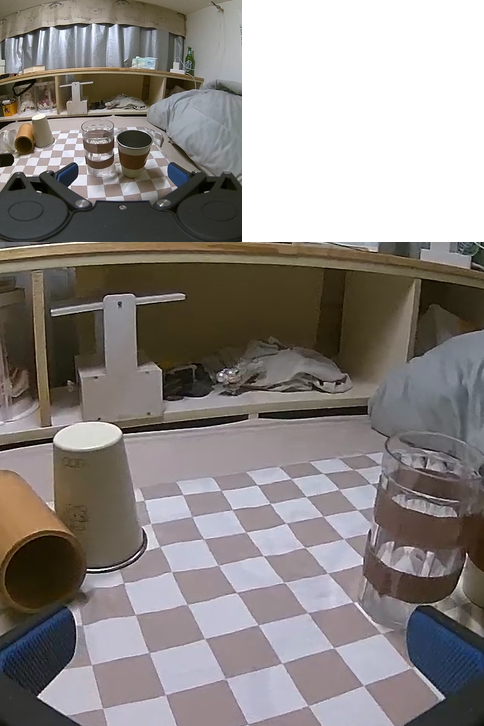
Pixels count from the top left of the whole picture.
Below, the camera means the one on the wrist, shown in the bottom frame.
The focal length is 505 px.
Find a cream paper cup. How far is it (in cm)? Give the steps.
Pixel: (98, 502)
Opposite edges: (78, 423), (109, 570)
Apparent size = sqrt((109 - 78)^2 + (570 - 423)^2) = 150 px
Actual size ≈ 12.4 cm
Depth = focal length * actual size / apparent size = 505 * 12.4 / 150 = 41.7 cm
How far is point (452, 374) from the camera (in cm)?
76.2
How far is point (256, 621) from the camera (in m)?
0.359
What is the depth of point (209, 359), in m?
1.017
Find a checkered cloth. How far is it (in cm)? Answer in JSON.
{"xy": [243, 539], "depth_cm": 44.9}
